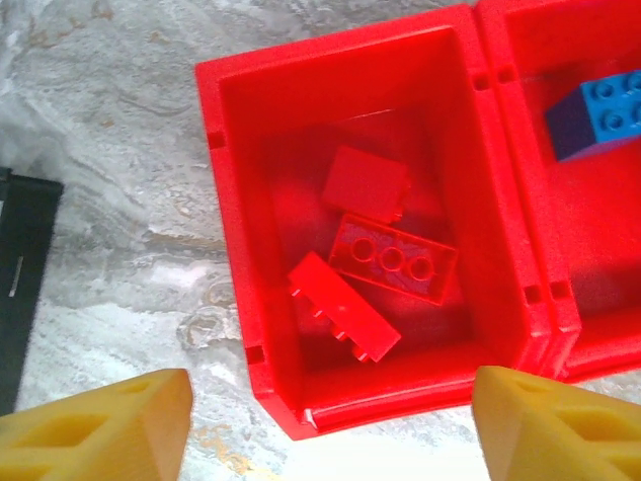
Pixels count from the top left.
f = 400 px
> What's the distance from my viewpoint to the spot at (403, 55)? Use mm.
175 millimetres
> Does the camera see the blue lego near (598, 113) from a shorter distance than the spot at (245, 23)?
yes
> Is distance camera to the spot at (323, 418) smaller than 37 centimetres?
yes
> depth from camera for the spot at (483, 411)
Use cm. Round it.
9 centimetres
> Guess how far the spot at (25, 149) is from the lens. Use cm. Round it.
25 centimetres
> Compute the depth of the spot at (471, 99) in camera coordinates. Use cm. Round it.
16 centimetres
